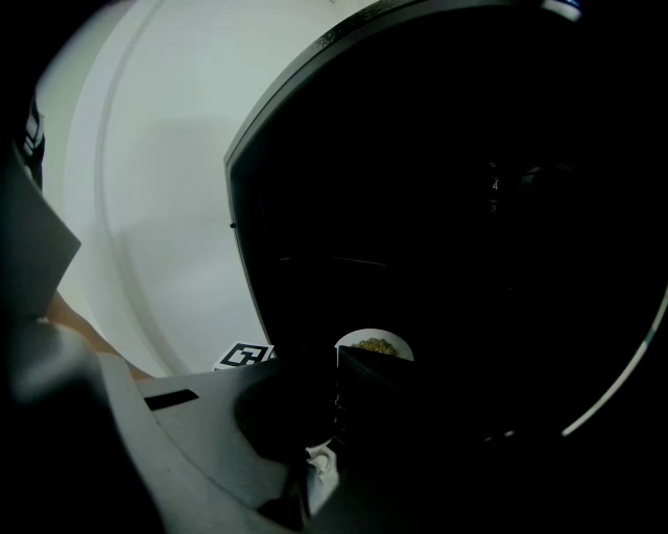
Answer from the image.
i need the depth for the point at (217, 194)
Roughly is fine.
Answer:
33 cm
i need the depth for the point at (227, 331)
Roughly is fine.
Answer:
41 cm
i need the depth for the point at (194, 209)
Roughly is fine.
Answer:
30 cm
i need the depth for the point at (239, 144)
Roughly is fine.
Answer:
14 cm
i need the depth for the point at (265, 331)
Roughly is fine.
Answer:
27 cm
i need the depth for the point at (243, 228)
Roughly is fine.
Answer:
21 cm
